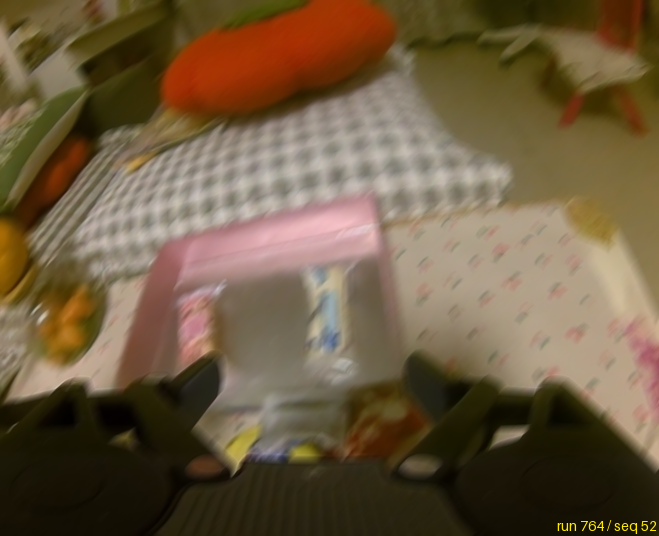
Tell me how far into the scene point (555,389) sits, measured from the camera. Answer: 0.079 m from the camera.
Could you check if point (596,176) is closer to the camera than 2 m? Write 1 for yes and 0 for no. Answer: 1
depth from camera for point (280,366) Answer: Somewhere near 0.299 m.
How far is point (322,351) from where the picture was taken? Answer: 0.273 m.
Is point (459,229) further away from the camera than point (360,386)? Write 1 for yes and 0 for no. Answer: 1
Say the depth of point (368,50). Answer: Somewhere near 0.427 m.
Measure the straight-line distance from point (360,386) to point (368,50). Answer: approx 0.422 m
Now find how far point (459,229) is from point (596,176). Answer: Somewhere around 0.747 m.
